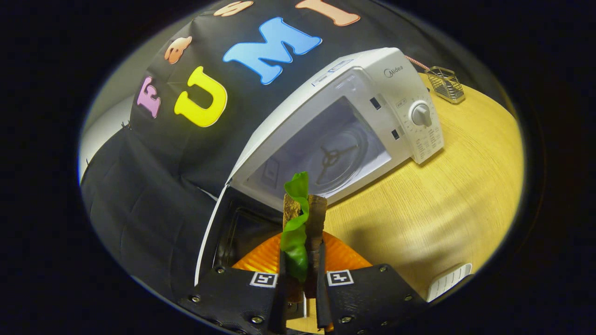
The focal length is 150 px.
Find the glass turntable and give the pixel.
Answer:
[337,158]

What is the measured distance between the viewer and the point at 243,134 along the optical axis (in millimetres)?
680

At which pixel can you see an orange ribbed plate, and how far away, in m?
(342,256), 0.090 m

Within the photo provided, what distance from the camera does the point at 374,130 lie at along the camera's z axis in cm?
22.9

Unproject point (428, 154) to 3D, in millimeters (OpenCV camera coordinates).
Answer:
(242, -41, 214)

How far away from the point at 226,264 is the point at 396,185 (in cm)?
35.4

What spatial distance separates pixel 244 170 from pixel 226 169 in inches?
24.94

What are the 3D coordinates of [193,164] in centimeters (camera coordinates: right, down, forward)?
(-68.7, -7.0, 79.0)

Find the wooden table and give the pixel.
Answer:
(442, 195)

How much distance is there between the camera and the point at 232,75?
47.2cm

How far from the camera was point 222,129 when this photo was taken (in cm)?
66.0

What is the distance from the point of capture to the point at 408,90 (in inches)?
5.34

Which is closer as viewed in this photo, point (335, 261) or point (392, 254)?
point (335, 261)

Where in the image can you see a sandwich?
(308, 224)

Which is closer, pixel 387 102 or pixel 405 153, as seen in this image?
pixel 387 102

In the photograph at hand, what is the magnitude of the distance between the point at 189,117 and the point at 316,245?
894 millimetres

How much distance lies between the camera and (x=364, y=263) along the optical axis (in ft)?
0.25

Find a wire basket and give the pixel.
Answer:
[445,83]

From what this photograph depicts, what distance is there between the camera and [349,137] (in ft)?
1.20

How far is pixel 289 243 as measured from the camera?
10.1 cm

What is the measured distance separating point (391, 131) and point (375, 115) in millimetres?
49

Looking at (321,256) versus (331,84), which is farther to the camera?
(331,84)

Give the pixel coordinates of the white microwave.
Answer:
(354, 125)
